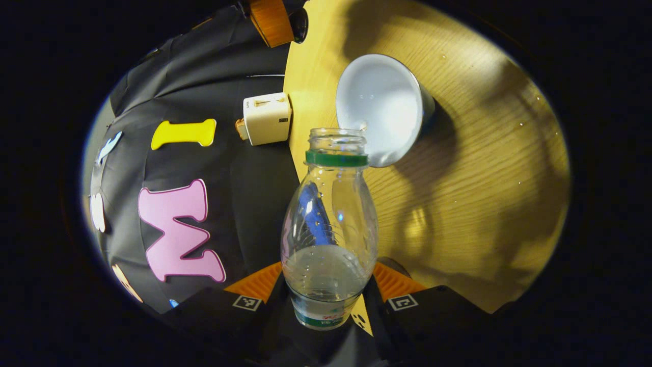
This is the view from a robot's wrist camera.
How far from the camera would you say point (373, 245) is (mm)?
82 mm from the camera.
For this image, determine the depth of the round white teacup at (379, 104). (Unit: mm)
100 mm.
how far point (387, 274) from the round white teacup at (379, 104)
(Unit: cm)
approx 13.7 cm
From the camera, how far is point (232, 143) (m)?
Roughly 0.489 m from the viewpoint.
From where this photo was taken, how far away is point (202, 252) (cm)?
The depth is 31.3 cm.
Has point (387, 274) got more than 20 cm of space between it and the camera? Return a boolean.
False
